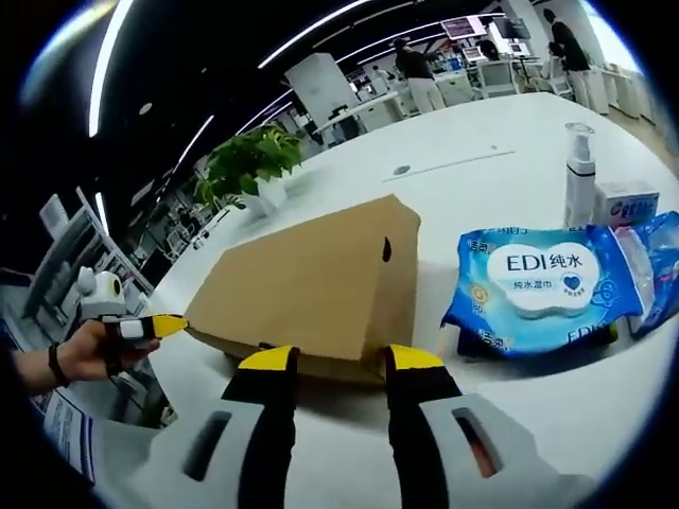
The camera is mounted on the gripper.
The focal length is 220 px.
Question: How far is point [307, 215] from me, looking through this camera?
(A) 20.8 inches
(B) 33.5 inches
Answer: A

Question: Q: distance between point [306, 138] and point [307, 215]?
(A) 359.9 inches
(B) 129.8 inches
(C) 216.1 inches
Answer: C

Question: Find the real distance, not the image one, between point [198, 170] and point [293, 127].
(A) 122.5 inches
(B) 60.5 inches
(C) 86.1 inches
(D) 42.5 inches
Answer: A

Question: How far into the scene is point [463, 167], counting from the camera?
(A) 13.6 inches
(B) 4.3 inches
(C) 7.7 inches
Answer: A

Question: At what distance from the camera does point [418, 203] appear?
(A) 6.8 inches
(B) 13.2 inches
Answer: B

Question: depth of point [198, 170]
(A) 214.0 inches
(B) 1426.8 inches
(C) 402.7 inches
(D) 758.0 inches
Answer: A

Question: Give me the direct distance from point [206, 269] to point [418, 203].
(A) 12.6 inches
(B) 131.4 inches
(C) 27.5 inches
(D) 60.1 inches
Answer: C

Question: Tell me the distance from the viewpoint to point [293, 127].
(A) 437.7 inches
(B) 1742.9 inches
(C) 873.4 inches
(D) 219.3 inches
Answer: D

